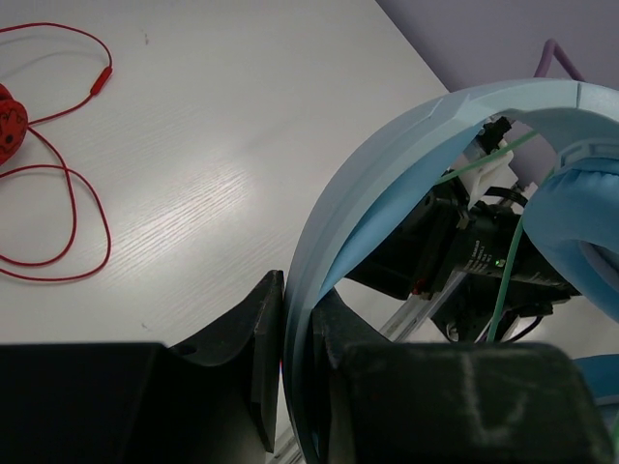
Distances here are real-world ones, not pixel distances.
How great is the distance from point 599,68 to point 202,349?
721 millimetres

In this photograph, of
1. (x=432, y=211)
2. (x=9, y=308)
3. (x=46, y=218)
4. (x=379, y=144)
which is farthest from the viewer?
(x=46, y=218)

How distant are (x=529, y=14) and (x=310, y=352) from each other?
69.8 cm

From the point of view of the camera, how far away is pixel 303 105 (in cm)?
57.8

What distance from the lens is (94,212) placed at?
0.42m

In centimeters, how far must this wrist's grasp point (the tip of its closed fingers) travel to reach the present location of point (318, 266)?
5.0

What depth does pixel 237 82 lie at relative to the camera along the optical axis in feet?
1.79

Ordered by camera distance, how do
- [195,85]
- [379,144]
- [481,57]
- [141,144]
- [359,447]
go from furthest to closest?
1. [481,57]
2. [195,85]
3. [141,144]
4. [379,144]
5. [359,447]

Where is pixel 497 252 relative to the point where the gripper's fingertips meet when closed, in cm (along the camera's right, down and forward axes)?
(15.0, -0.4, 14.3)

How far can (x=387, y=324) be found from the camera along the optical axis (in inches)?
20.23

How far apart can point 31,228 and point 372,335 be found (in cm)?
43.2

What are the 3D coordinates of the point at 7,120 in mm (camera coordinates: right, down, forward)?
(-291, -112, 357)

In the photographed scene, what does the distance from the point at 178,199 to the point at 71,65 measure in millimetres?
213

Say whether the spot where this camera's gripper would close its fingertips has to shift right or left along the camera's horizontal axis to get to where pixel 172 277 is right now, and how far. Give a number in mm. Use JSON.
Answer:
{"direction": "left", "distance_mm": 152}

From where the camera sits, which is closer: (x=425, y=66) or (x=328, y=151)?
(x=328, y=151)

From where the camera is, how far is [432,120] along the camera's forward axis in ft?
0.33

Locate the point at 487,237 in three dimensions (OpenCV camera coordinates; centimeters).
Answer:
(13.4, 0.0, 28.7)

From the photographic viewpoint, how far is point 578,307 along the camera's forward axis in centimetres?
67.2

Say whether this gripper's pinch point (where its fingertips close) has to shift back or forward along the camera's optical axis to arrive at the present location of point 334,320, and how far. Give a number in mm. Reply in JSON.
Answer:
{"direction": "back", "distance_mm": 56}

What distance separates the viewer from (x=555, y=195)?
0.14 meters

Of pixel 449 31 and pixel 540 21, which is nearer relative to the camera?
pixel 540 21

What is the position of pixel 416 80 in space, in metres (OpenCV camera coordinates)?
(0.193, -0.291, 0.698)

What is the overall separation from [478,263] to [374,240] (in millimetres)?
216

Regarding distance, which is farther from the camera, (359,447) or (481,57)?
(481,57)

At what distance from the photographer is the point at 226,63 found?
549mm

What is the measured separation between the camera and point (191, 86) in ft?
1.69

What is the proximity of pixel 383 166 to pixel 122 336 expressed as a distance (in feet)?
1.25
